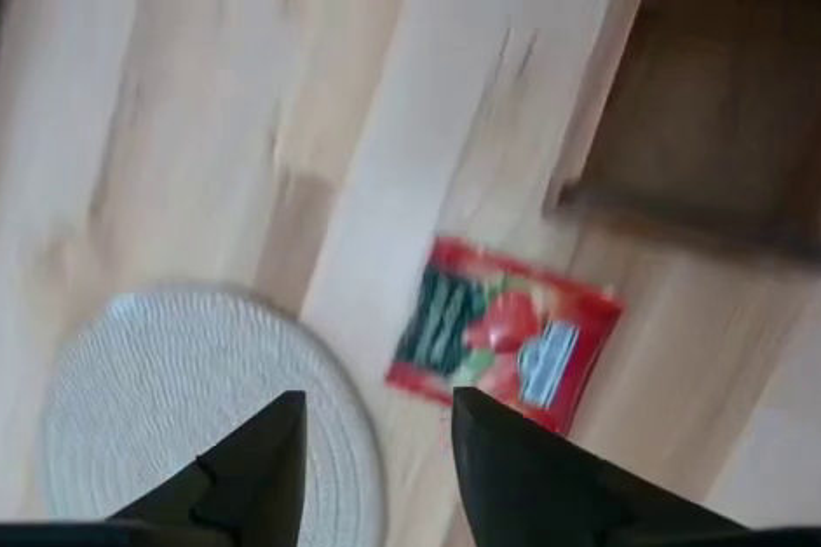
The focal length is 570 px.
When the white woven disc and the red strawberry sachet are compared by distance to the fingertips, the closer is the red strawberry sachet.
